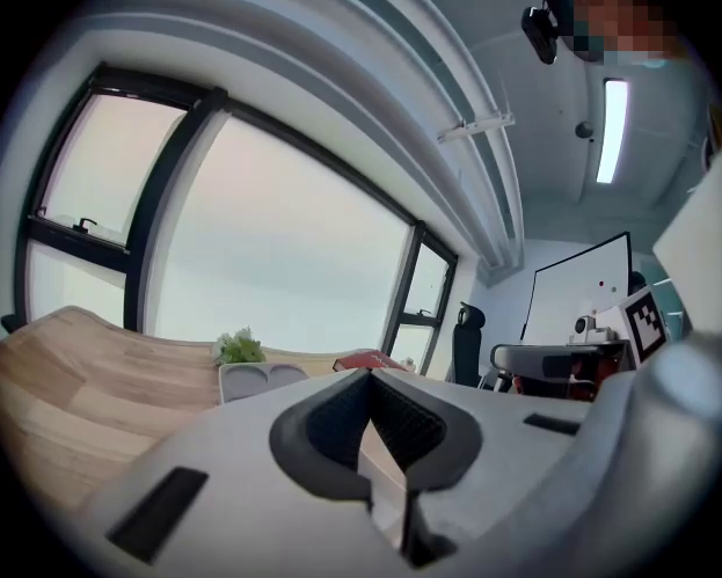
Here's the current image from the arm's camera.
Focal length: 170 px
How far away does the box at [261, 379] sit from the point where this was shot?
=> Roughly 309 mm
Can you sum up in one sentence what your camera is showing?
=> My gripper is in front of a wooden table with a leafy green plant and a divided tray on it, in a room with large windows.
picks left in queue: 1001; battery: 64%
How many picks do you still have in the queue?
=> 1001 picks
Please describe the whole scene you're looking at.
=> I see a room through a wide, fisheye view, with my gripper's dark-padded fingers in the foreground and a wooden table beyond them holding a pale divided tray, a green plant and something red. Large dark-framed windows fill the left side, with pipes running along above them. On the right are a whiteboard, a black chair, a black-and-white square marker and a lit ceiling light.
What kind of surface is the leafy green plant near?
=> It's by a light wooden tabletop.
